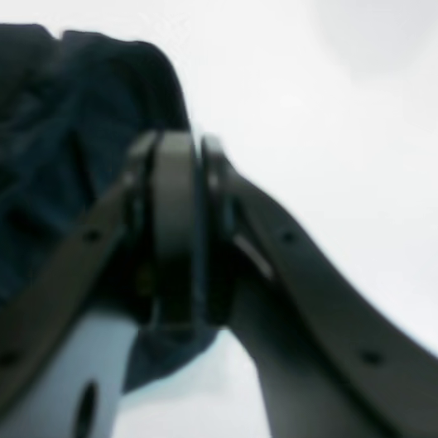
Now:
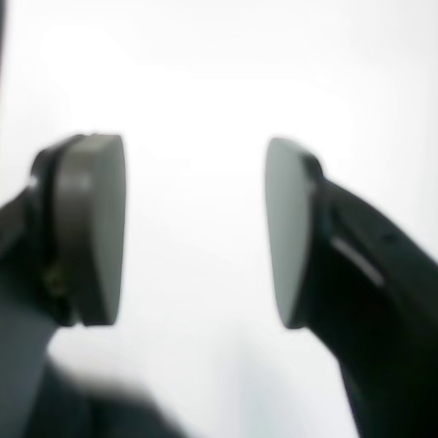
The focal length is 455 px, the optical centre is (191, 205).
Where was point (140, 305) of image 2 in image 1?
[112, 14]
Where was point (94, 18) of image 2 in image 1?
out of view
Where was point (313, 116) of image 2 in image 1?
out of view
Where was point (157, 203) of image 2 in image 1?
out of view
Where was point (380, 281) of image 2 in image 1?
on the gripper
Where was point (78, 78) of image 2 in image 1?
out of view
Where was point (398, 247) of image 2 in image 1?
on the gripper
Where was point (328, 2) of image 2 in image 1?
out of view
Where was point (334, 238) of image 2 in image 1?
on the gripper
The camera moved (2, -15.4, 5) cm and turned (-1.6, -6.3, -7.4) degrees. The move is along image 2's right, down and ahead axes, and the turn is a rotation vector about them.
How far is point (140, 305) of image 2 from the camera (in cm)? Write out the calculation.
In image 1: (112, 14)
Lens distortion: small
With the camera's turn undone = (112, 14) rotated by (1.6, 6.3, 7.4) degrees = (188, -5)
Shift in y = -5 - 305 = -310 px
Pixels from centre = -5 - 205 = -210 px
Depth = (focal length * move down - pixels from centre * move ahead) / shift = (455 * (-15.4) - (-210) * 5) / (-310) = (-7007 - (-1050)) / (-310) = -5957 / (-310) = 19.2 cm
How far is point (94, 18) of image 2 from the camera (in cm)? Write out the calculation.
In image 1: out of view, so can't triangulate
Depth by eye: about 21.6 cm
